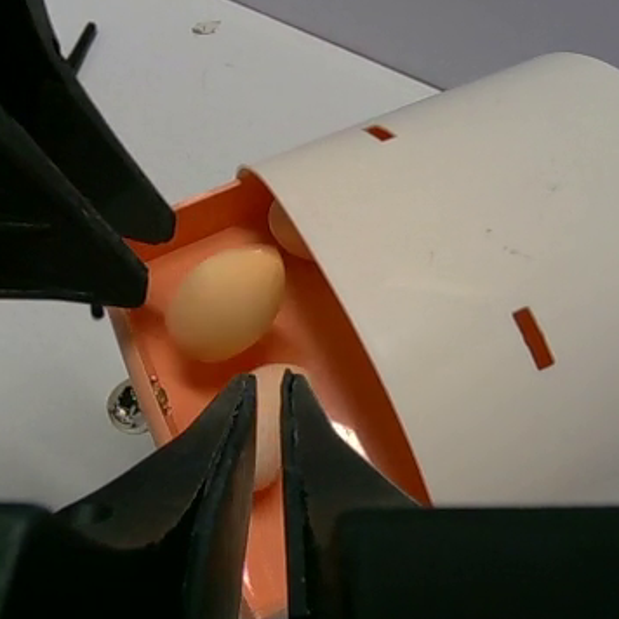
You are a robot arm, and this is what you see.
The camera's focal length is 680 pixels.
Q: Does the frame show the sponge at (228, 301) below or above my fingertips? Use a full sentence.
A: In the frame, the sponge at (228, 301) is above the fingertips.
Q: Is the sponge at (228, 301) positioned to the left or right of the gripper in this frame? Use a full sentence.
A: Relative to the gripper, the sponge at (228, 301) is on the left.
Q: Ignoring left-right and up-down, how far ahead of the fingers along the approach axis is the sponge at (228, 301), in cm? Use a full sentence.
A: The approach-axis offset between the TCP and the sponge at (228, 301) is 10.4 centimetres.
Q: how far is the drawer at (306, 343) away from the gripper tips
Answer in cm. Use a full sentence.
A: Right now, the drawer at (306, 343) is 16.6 centimetres from the gripper tips.
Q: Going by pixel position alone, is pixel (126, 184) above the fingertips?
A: Yes.
